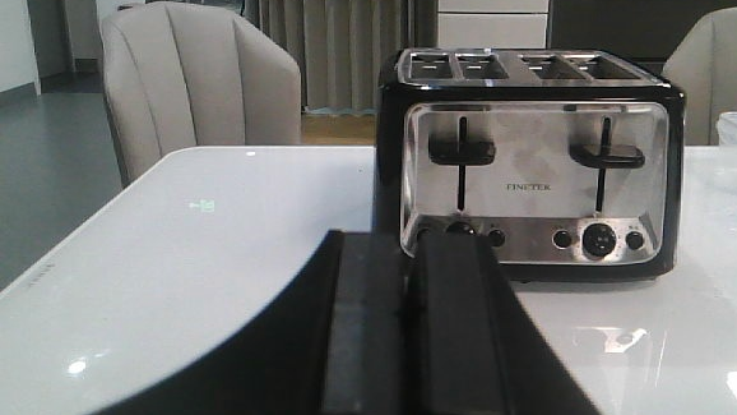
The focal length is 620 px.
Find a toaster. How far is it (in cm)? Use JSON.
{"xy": [545, 152], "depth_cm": 51.3}
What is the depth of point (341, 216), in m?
0.694
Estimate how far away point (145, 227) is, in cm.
66.5
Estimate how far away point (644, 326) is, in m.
0.486
